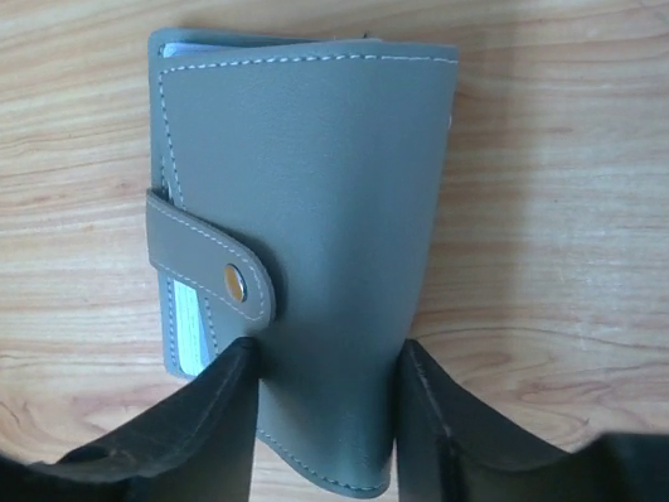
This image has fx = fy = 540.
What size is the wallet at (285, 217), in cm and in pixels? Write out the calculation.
True span ≈ 10.3 cm
Edges: (262, 439), (304, 39)
Span in the image = √((304 - 262)² + (439 - 39)²) = 402 px
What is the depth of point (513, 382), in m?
0.148
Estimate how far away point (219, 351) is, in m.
0.156
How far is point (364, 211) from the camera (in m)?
0.116
